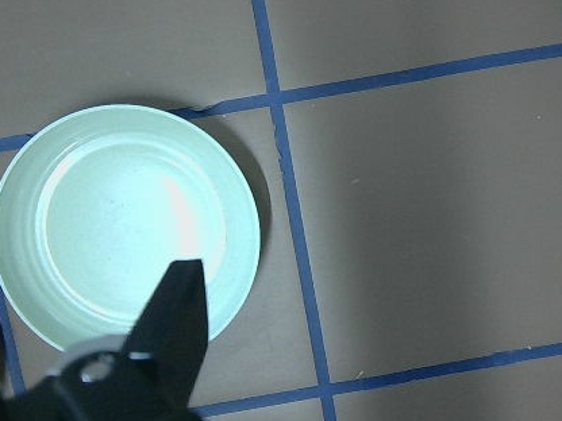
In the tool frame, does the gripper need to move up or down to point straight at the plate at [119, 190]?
Down
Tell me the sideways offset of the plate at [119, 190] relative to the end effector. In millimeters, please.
Left: 186 mm
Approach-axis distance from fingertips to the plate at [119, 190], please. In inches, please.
11.4 in
